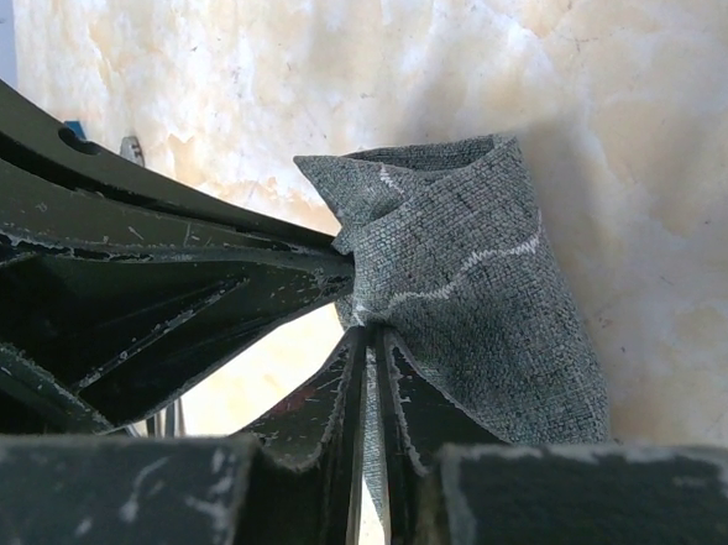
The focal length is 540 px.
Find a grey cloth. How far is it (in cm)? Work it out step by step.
Location: (460, 281)
Edges: (385, 323), (555, 261)
Size in the image = sqrt((555 - 385)^2 + (323 - 261)^2) = 181 px
Actual size ≈ 4.3 cm
Distance = focal length * actual size / size in the image = 540 * 4.3 / 181 = 12.8 cm
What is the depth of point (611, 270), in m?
0.13
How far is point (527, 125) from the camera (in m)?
0.14
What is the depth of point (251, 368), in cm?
26.6
